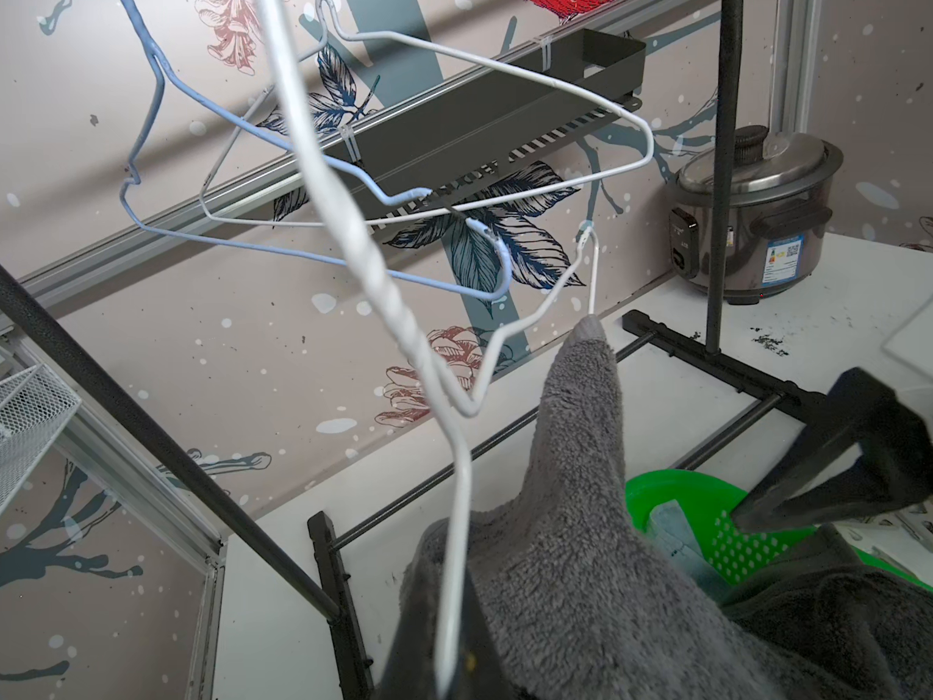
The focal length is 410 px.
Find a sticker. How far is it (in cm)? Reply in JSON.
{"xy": [780, 269], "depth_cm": 59.0}
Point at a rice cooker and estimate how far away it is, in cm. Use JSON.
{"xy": [784, 165], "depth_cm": 54.9}
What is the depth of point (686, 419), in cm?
53.0
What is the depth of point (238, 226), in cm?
53.5
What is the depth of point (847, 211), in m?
0.73
